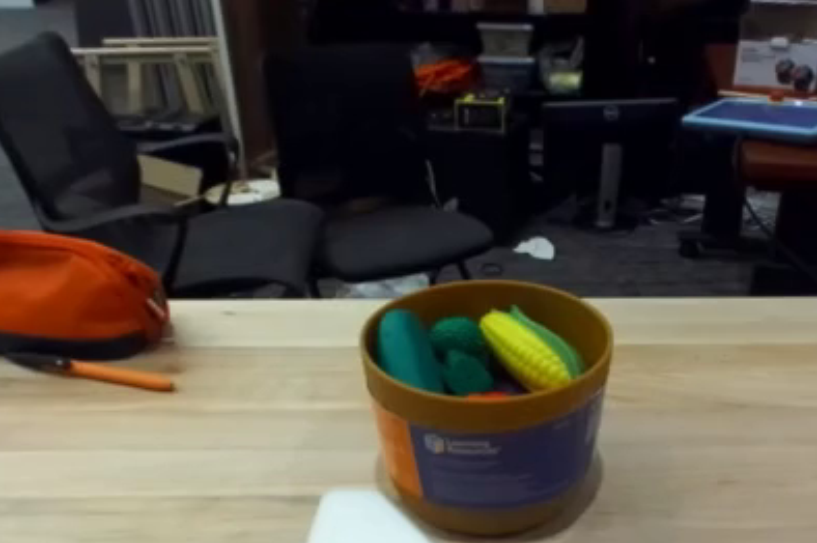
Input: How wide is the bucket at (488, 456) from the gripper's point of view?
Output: 4.6 inches.
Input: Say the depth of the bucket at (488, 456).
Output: 14.9 inches.
